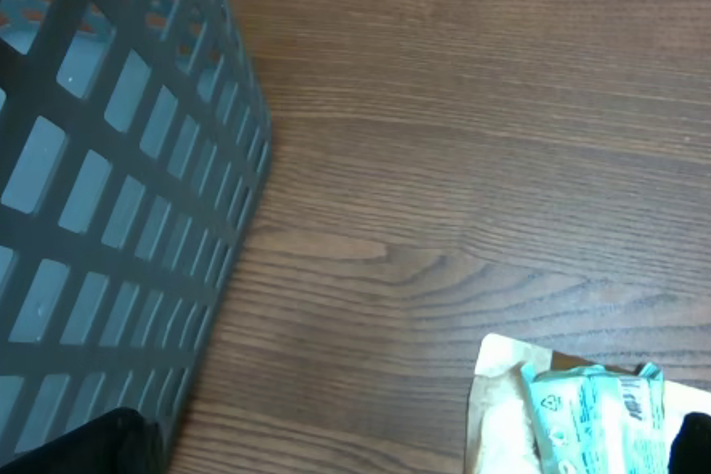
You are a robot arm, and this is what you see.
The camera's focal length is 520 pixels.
If the end effector travels 7 cm straight along where it's pointed, does it stop short of the green packet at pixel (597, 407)? Answer yes or no. Yes
sideways offset the green packet vs gripper
(in cm) Round it. Reply in plain English. For the green packet: 11 cm to the right.
